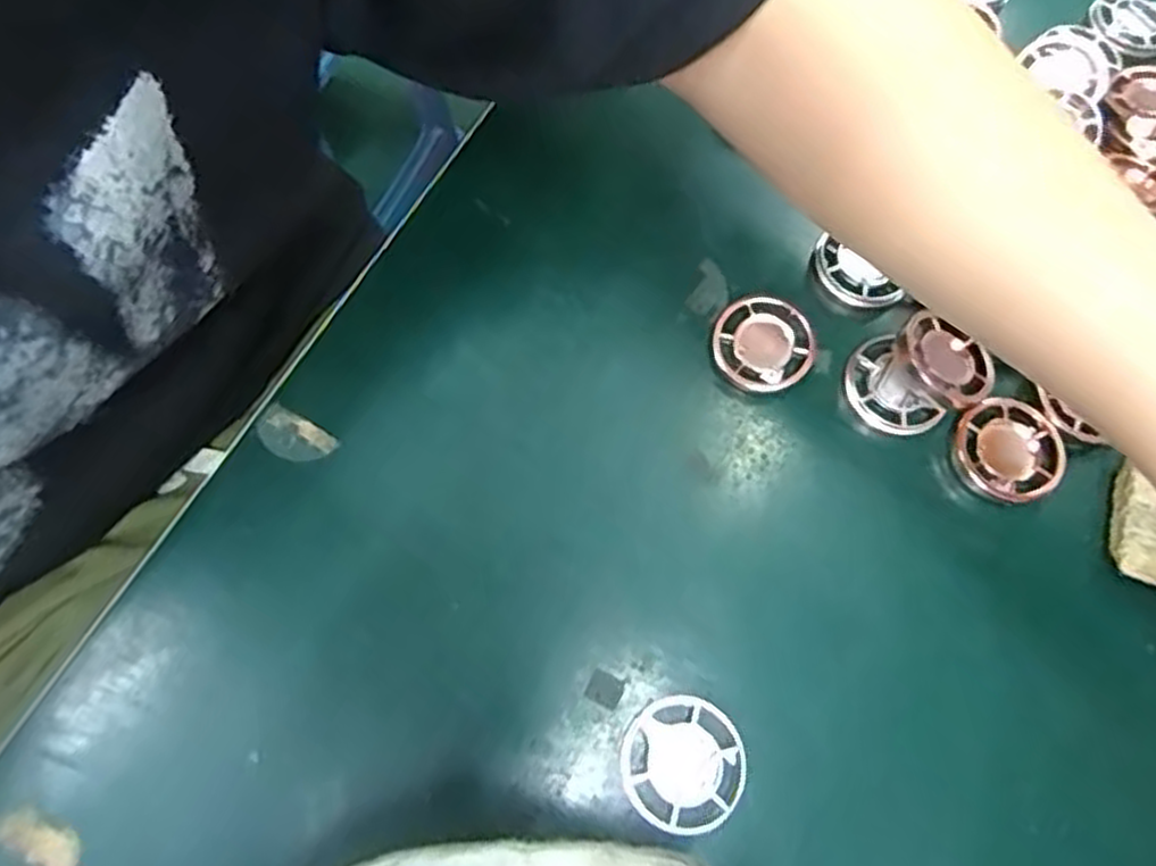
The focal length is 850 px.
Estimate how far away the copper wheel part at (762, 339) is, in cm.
33.4
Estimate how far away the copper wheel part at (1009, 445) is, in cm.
32.1
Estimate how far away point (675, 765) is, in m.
0.272
